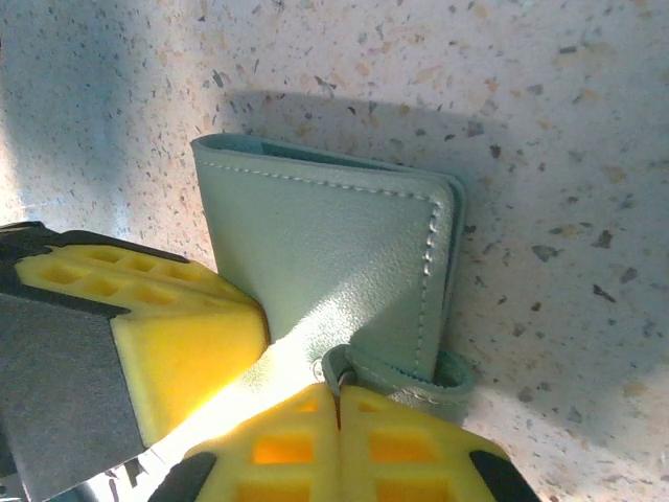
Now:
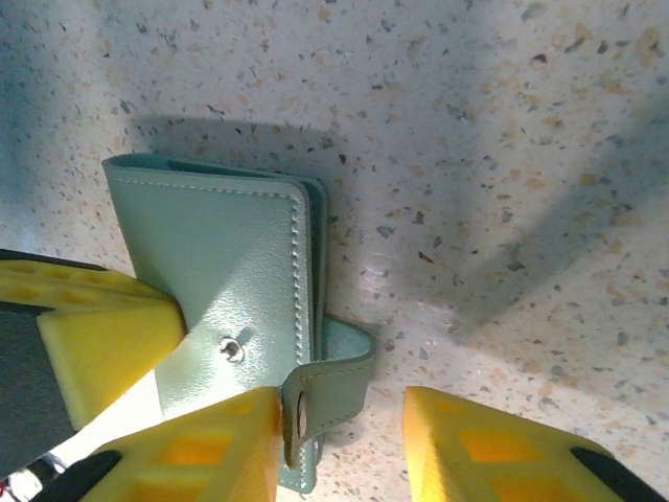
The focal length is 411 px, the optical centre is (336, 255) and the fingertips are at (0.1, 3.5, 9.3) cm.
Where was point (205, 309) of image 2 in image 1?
[294, 322]
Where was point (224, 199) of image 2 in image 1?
[337, 195]
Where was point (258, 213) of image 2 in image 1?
[382, 217]
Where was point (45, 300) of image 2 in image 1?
[122, 299]
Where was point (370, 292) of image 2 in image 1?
[509, 326]
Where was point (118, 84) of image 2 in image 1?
[212, 52]
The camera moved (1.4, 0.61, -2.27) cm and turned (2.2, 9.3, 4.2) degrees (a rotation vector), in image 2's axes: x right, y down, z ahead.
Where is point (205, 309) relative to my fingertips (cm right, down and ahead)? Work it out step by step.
Match in image 1: (294, 322)
Lens distortion: small
Corrected for the turn = (294, 322) rotated by (-2.2, -9.3, -4.2) degrees = (230, 346)
Parallax in y = 346 - 309 = 37 px
Pixels from centre = 346 - 255 = 91 px
Depth = (focal length * move down - pixels from centre * move ahead) / parallax = (411 * 0.61 - 91 * (-2.27)) / 37 = (250.71 - (-206.57)) / 37 = 457.28 / 37 = 12.4 cm
Right of the camera = (x - centre x) * depth / focal length = (205 - 336) * 12.4 / 411 = -4.0 cm
Down from the camera = (y - centre y) * depth / focal length = (309 - 255) * 12.4 / 411 = 1.6 cm
From the fingertips = (right, down, depth) - fingertips = (-4.0, 1.6, 12.4) - (0.1, 3.5, 9.3) = (-4.1, -1.9, 3.1) cm
Between the fingers? no
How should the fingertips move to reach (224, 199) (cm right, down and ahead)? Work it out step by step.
Match in image 1: (337, 195)
Lens distortion: small
Corrected for the turn = (337, 195) rotated by (-2.2, -9.3, -4.2) degrees = (266, 213)
Parallax in x = 266 - 224 = 42 px
Pixels from centre = 266 - 336 = -70 px
Depth = (focal length * move right - pixels from centre * move ahead) / parallax = (411 * 1.4 - (-70) * (-2.27)) / 42 = (575.4 - 158.9) / 42 = 416.5 / 42 = 9.9 cm
Right of the camera = (x - centre x) * depth / focal length = (224 - 336) * 9.9 / 411 = -2.7 cm
Down from the camera = (y - centre y) * depth / focal length = (199 - 255) * 9.9 / 411 = -1.3 cm
From the fingertips = (right, down, depth) - fingertips = (-2.7, -1.3, 9.9) - (0.1, 3.5, 9.3) = (-2.8, -4.8, 0.6) cm
Between the fingers? no
